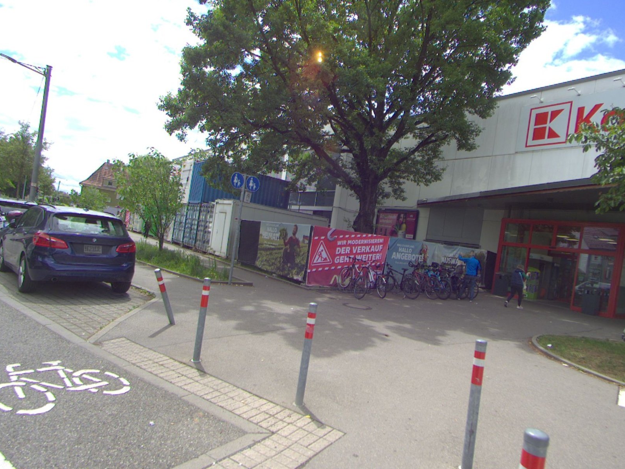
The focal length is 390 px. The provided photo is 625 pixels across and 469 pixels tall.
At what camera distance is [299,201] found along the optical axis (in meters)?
31.9

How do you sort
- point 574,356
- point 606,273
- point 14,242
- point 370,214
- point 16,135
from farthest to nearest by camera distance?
point 16,135 → point 370,214 → point 606,273 → point 14,242 → point 574,356

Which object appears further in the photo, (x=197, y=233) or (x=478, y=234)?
(x=197, y=233)

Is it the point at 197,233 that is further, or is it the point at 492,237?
the point at 197,233

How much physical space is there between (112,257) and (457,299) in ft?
39.1

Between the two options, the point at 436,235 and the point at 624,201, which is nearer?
the point at 624,201

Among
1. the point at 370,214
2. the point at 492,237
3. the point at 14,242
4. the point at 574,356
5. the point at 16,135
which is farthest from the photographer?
the point at 16,135

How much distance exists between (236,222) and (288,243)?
6267 mm

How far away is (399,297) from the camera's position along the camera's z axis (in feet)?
43.8

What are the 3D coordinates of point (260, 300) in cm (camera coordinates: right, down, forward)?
(-119, 147, 889)

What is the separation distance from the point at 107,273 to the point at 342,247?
797cm

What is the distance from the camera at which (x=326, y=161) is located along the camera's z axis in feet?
61.1

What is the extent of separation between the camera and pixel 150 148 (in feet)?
47.9

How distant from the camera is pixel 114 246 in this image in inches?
288

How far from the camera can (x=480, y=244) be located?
2139cm

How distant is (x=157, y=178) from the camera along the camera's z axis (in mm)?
14097

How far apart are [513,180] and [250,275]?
1489 centimetres

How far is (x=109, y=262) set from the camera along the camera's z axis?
722cm

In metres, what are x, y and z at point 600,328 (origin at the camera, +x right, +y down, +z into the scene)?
(8.76, 2.75, 11.40)

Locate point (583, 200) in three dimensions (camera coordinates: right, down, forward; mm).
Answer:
(10989, -1317, 15388)

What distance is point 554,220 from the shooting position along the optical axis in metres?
18.4

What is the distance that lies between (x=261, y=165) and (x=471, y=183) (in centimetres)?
1387

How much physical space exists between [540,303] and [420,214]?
383 inches
